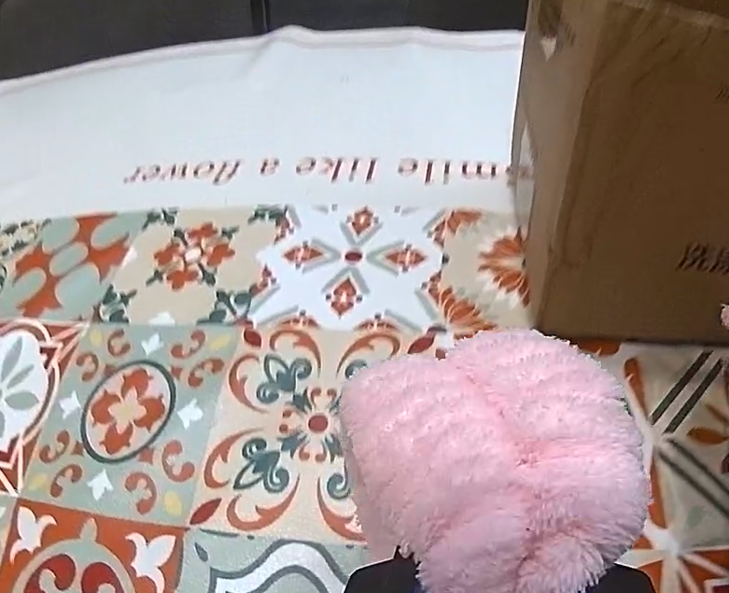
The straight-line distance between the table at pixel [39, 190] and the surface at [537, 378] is 16 inches.
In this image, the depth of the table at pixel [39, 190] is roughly 15 inches.
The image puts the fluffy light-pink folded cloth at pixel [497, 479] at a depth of 3 inches.
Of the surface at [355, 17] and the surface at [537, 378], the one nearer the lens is the surface at [537, 378].
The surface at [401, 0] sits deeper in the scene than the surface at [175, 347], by 96 inches.
